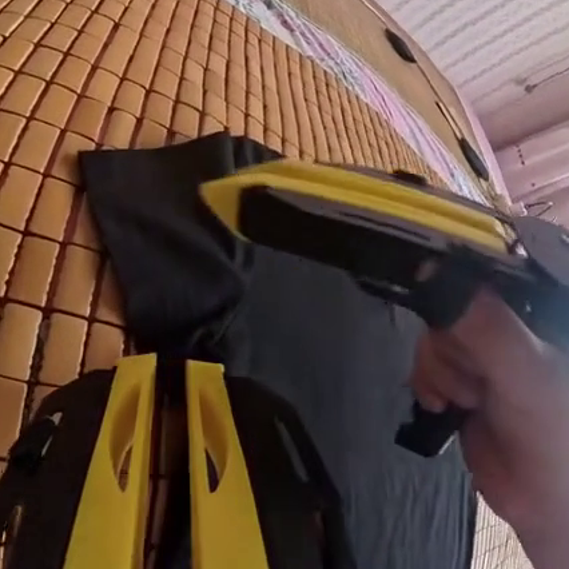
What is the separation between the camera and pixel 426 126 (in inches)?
37.04

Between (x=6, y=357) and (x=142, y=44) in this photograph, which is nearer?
(x=6, y=357)

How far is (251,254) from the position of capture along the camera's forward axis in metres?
0.301

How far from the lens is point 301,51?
0.583 metres

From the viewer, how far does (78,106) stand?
0.241 m

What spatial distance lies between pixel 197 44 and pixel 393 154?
38.8 cm

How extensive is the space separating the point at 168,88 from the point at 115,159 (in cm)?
12.0

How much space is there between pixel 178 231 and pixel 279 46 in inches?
17.52

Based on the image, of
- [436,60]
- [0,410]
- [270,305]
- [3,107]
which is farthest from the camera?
[436,60]

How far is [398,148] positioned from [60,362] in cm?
67.7

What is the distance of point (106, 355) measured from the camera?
19.7 centimetres

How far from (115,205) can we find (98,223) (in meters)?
0.019

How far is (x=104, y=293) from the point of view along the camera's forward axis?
0.210 metres

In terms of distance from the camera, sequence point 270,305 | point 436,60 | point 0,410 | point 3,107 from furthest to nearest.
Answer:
point 436,60 > point 270,305 > point 3,107 > point 0,410

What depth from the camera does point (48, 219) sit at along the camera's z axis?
199 mm

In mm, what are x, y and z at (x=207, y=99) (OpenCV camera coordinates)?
(-65, -183, 347)

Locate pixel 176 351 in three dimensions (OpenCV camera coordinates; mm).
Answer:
(-66, 41, 223)

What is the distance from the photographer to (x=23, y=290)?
0.576 feet

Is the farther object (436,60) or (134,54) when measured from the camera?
(436,60)

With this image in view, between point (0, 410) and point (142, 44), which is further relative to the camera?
point (142, 44)

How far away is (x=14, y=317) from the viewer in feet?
0.548

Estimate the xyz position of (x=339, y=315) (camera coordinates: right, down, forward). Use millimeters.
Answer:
(54, 29, 369)

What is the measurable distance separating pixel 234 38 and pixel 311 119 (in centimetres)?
14.8
